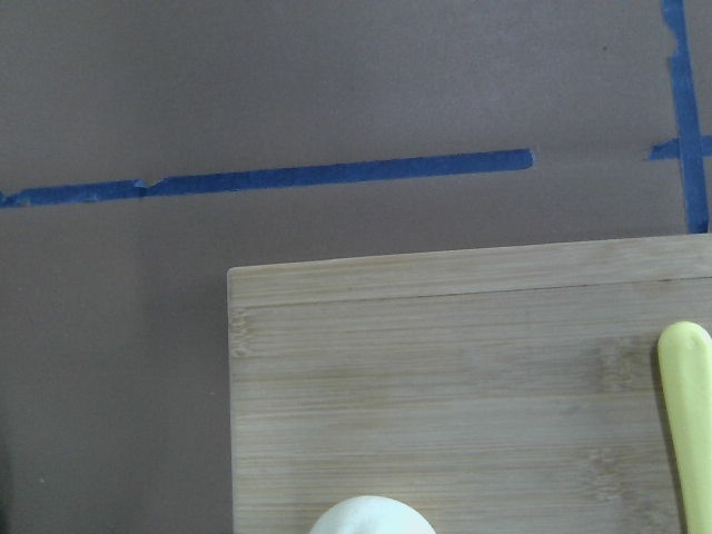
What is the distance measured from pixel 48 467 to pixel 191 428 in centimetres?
7.8

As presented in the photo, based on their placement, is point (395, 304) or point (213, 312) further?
point (213, 312)

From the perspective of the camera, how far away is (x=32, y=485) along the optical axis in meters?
0.260

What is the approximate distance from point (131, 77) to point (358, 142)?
0.129 meters

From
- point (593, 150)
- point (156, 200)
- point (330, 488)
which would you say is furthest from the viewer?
point (156, 200)

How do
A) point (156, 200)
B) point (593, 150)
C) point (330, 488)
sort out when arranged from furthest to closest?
point (156, 200), point (593, 150), point (330, 488)

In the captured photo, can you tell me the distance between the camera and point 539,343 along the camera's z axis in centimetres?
22.4

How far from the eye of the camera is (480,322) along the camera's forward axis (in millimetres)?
228

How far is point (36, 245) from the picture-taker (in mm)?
272

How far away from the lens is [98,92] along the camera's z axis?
277mm

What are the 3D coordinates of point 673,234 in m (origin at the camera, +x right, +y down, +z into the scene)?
(0.148, -0.015, 0.240)

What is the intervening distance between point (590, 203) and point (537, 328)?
0.225ft

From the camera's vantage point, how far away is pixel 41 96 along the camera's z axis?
0.280 m

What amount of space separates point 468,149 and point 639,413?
0.461ft

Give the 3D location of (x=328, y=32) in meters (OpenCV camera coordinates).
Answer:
(-0.015, -0.121, 0.267)

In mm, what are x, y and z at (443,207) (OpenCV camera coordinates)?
(42, -28, 252)

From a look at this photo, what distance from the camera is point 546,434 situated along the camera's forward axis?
0.220m

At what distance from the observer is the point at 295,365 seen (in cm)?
23.5

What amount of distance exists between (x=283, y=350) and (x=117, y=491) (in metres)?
0.114

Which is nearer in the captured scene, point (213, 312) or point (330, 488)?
point (330, 488)

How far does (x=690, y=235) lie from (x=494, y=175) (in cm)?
8.8

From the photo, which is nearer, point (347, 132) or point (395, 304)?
point (395, 304)

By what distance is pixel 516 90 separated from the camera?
0.254 meters
